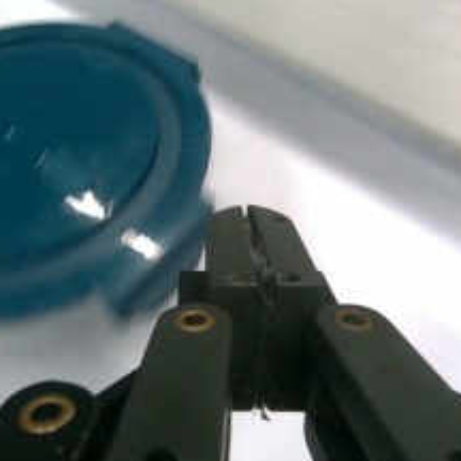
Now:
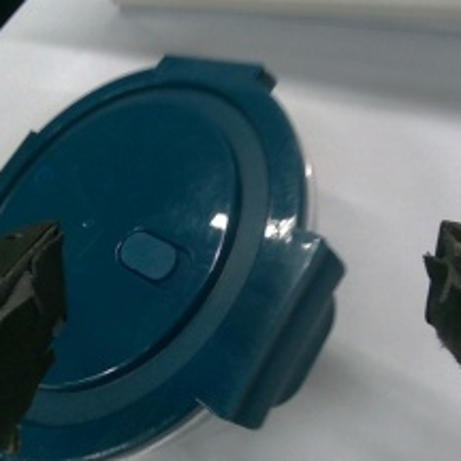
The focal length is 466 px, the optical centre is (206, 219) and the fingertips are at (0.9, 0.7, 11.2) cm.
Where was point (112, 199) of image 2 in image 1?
[39, 123]
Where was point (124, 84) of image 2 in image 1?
[73, 31]
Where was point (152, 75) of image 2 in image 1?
[101, 35]
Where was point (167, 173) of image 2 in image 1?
[97, 120]
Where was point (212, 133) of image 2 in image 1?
[144, 102]
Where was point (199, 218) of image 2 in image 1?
[116, 162]
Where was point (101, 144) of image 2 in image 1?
[40, 73]
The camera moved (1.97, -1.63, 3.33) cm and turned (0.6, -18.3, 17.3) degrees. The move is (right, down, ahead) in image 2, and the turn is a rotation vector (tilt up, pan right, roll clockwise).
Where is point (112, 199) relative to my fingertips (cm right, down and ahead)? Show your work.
In image 1: (39, 123)
Lens distortion: small
With the camera's turn undone = (39, 123) rotated by (-0.6, 18.3, -17.3) degrees = (174, 163)
Disparity in x = 174 - 112 = 62 px
Pixels from centre = 174 - 206 = -32 px
Depth = (focal length · move right - pixels from centre · move ahead) / disparity = (466 · 1.97 - (-32) · 3.33) / 62 = (918.02 - (-106.56)) / 62 = 1024.58 / 62 = 16.5 cm
Right of the camera = (x - centre x) · depth / focal length = (112 - 206) · 16.5 / 466 = -3.3 cm
Down from the camera = (y - centre y) · depth / focal length = (199 - 219) · 16.5 / 466 = -0.7 cm
From the fingertips = (right, down, depth) - fingertips = (-3.3, -0.7, 16.5) - (0.9, 0.7, 11.2) = (-4.2, -1.4, 5.3) cm
Would the fingertips close on that exact spot? no
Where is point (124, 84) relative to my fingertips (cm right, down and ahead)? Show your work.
In image 1: (73, 31)
Lens distortion: small
With the camera's turn undone = (73, 31) rotated by (-0.6, 18.3, -17.3) degrees = (178, 70)
Disparity in x = 178 - 124 = 54 px
Pixels from centre = 178 - 206 = -28 px
Depth = (focal length · move right - pixels from centre · move ahead) / disparity = (466 · 1.97 - (-28) · 3.33) / 54 = (918.02 - (-93.24)) / 54 = 1011.26 / 54 = 18.7 cm
Right of the camera = (x - centre x) · depth / focal length = (124 - 206) · 18.7 / 466 = -3.3 cm
Down from the camera = (y - centre y) · depth / focal length = (84 - 219) · 18.7 / 466 = -5.4 cm
From the fingertips = (right, down, depth) - fingertips = (-3.3, -5.4, 18.7) - (0.9, 0.7, 11.2) = (-4.2, -6.1, 7.5) cm
Would the fingertips close on that exact spot? no
